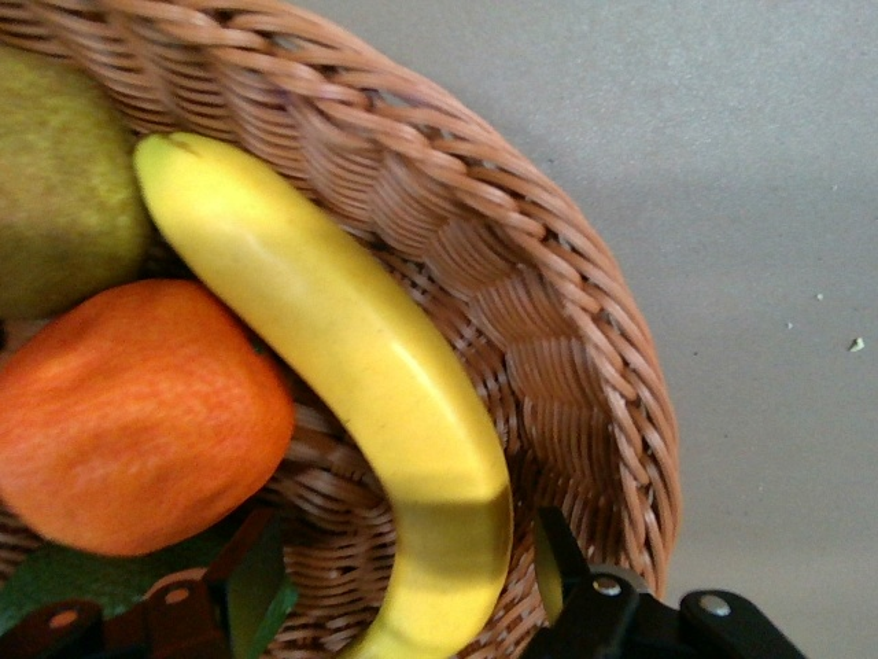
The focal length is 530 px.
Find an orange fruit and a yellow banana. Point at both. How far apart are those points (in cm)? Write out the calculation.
Orange fruit: at (132, 413), depth ≈ 12.2 cm
Yellow banana: at (372, 370), depth ≈ 13.6 cm
Offset in the image plane ≈ 5.5 cm
Depth offset = 13.6 - 12.2 = 1.4 cm
Straight-line distance = √(offset in the image plane² + depth offset²) = √(5.5² + 1.4²) = 5.7 cm
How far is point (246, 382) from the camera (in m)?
0.135
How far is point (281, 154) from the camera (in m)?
0.146
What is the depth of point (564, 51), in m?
0.168
